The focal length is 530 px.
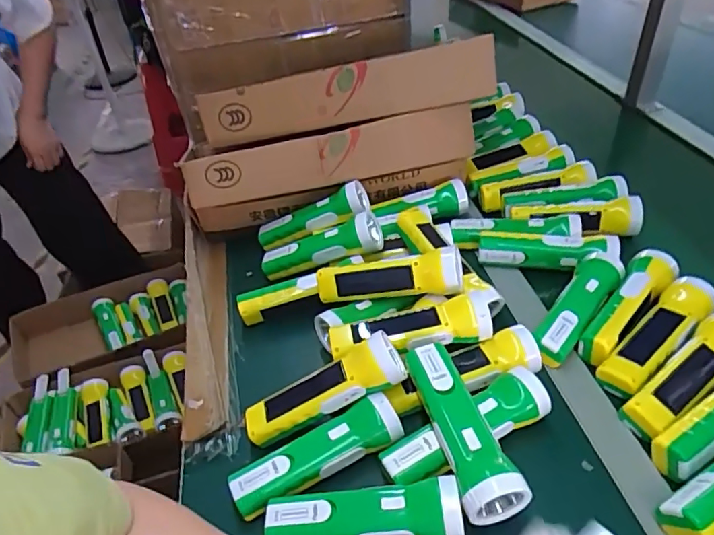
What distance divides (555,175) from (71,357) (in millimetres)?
1163

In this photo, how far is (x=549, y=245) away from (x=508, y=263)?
55 mm

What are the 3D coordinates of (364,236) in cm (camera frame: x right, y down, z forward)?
(0.8, -3.8, 67.6)

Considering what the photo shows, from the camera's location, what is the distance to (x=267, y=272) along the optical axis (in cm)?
72.3

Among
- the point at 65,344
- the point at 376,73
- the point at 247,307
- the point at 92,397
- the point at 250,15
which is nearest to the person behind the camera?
the point at 247,307

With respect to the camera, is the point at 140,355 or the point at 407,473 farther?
the point at 140,355

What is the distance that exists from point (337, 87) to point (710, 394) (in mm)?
563

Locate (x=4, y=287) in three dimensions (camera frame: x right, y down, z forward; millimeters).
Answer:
(-869, 51, 1273)

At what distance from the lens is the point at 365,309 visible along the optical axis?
0.617 meters

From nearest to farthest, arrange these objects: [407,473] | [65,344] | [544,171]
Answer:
1. [407,473]
2. [544,171]
3. [65,344]

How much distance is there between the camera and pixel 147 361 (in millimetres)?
1134

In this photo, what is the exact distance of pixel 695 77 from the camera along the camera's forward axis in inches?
41.81

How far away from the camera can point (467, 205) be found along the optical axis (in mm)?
798

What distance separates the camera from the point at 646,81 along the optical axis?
1.063 meters

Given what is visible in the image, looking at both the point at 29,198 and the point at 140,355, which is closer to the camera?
the point at 140,355

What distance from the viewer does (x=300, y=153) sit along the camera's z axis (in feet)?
2.391

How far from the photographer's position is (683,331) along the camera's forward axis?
561mm

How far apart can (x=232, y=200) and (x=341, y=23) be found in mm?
382

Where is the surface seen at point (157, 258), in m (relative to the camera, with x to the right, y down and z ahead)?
(-0.553, -0.022, 1.450)

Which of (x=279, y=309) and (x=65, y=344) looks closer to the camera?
(x=279, y=309)

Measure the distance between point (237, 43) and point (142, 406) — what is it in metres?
0.728

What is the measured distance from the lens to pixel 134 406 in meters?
1.057

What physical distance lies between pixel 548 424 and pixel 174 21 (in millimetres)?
839
